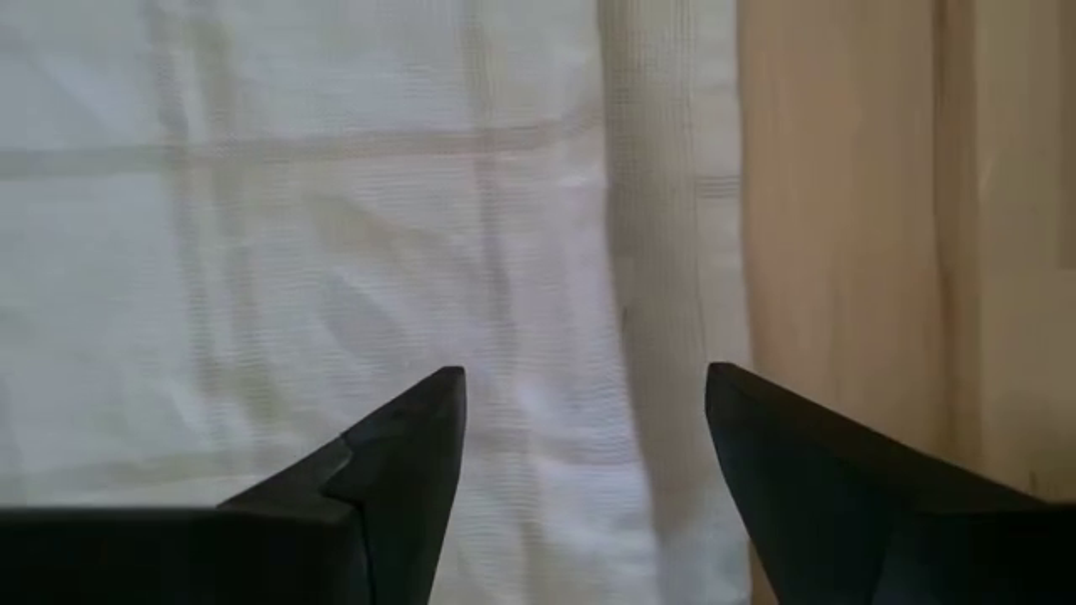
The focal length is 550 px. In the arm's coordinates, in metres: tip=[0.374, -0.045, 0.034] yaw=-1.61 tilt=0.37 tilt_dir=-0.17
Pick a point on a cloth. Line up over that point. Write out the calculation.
Cloth: at (330, 185)
Spot straight below the gripper: (565, 372)
Gap right in the image ≈ -0.063 m
Gap up in the image ≈ 0.049 m
Image right, in the arm's axes = (cos(yaw), sin(yaw)) = (cos(-1.61), sin(-1.61)) = (-0.039, -0.999)
Image up, in the arm's axes = (-sin(yaw), cos(yaw)) = (0.999, -0.039)
Move = gap right · image right + gap up · image up = -0.063 · (-0.039, -0.999) + 0.049 · (0.999, -0.039) = (0.051, 0.061) m
Goal = tip + move = (0.374, -0.045) + (0.051, 0.061) = (0.425, 0.016) m
Distance to move = √(0.051² + 0.061²) = 0.080 m
Lined up before moving (within 0.02 m)? 0.080 ≥ 0.02, so no
